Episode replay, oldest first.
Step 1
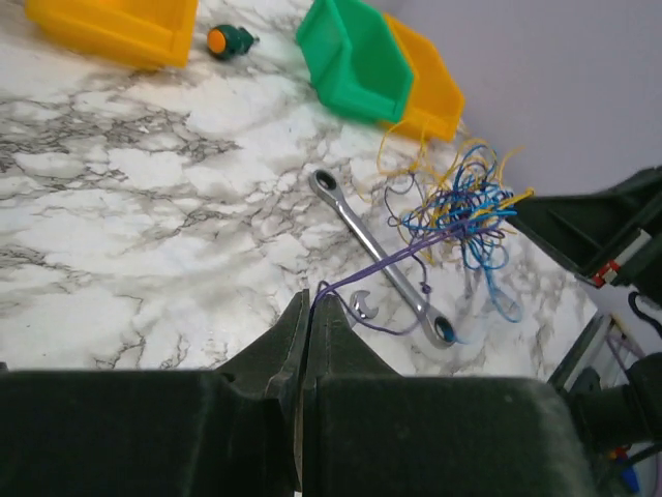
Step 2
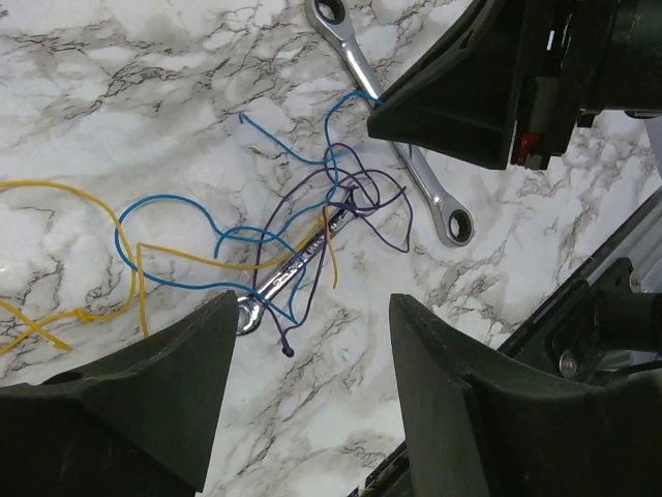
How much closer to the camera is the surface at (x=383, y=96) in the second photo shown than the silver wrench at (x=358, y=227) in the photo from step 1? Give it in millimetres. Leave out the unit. 191
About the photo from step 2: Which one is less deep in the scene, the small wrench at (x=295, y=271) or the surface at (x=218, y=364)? surface at (x=218, y=364)
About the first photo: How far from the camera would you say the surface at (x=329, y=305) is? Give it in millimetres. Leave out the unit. 128
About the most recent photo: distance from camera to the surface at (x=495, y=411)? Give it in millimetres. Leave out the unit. 61
